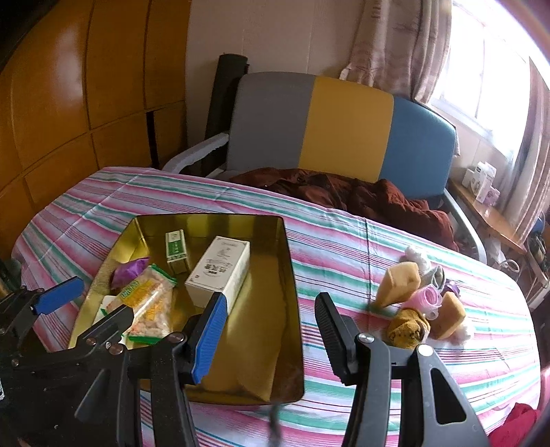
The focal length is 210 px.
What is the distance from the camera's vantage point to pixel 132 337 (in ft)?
0.661

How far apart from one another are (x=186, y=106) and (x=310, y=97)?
91.0 cm

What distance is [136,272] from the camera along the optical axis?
0.271 m

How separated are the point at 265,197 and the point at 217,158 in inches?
28.96

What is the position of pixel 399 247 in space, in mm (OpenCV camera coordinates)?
(288, 16, 406)

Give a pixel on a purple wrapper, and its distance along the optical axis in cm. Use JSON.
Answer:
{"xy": [128, 270], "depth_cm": 26.1}

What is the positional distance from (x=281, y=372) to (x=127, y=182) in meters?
0.649

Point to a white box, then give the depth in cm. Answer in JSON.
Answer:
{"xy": [220, 268], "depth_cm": 25.7}

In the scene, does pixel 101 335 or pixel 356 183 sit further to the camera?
pixel 356 183

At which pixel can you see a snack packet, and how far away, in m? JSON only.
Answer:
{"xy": [148, 303], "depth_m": 0.219}

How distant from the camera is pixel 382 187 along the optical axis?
0.712 meters

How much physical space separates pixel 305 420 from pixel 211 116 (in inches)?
50.45

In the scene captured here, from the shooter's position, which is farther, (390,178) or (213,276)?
(390,178)

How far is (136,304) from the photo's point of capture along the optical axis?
211mm

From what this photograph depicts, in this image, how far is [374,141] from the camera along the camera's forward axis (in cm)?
78.0

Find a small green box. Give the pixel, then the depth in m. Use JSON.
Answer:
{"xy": [176, 249], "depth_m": 0.308}

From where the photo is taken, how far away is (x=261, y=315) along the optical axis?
0.887ft

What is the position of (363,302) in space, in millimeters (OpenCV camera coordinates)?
(146, 96, 297)

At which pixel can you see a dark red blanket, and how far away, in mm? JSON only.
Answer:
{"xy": [361, 196], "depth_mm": 734}

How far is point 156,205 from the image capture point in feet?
1.461

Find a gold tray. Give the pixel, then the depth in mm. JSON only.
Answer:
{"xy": [290, 275], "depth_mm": 266}

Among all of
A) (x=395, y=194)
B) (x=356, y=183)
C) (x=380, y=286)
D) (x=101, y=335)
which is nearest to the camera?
(x=101, y=335)

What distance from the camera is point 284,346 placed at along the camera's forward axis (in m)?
0.239
